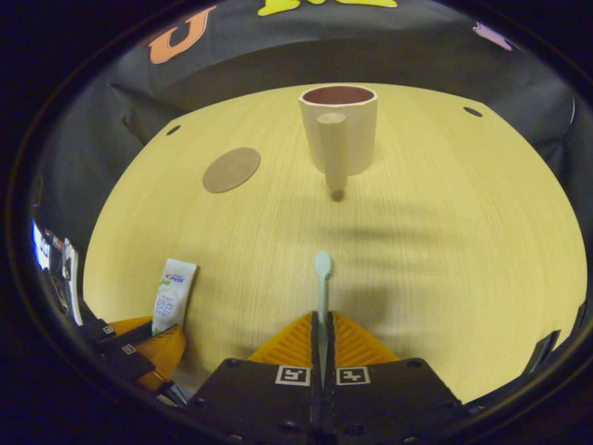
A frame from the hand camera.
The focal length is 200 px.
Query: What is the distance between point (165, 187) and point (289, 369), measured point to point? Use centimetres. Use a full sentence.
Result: The distance of point (165, 187) from point (289, 369) is about 36.3 cm.
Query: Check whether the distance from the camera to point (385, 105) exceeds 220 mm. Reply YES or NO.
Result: YES.
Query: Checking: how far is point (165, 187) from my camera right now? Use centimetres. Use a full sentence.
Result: The range from the camera to point (165, 187) is 29.9 cm.
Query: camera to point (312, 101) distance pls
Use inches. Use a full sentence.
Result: The range from the camera to point (312, 101) is 7.3 in.
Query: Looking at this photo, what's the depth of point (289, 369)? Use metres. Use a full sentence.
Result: From the viewpoint of this photo, point (289, 369) is 0.064 m away.
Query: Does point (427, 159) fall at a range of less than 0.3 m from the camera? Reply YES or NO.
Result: YES.
